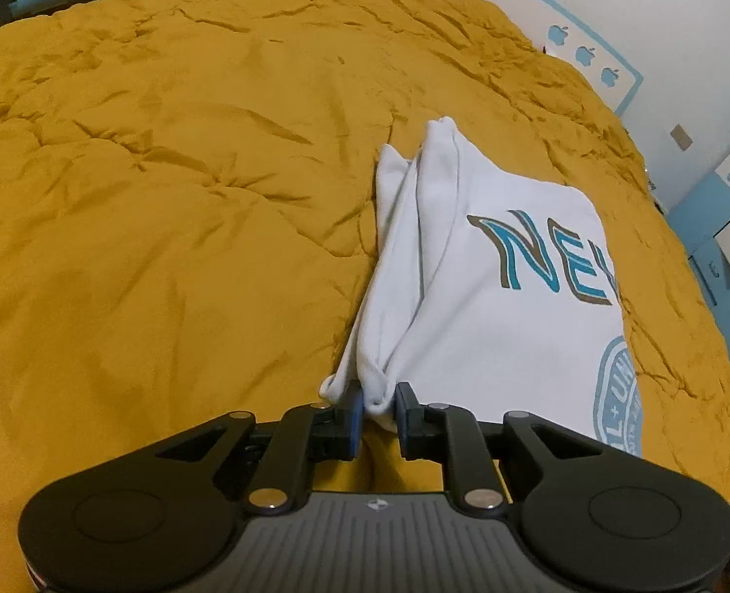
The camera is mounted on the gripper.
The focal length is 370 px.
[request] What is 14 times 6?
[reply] 14 times 6 is 84.
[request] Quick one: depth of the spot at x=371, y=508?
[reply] 2.3 inches
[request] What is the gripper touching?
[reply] The edge of a white shirt
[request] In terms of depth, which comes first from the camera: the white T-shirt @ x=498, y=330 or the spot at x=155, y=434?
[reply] the spot at x=155, y=434
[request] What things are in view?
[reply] A white garment with printed lettering, a mustard-yellow bedspread, a black two-fingered gripper, and some white and blue furniture or wall in the background are in view.
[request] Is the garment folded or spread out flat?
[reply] The garment is folded over.
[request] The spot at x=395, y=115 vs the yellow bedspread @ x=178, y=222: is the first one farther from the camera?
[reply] yes
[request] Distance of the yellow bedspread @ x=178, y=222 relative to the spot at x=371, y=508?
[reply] 6.7 inches
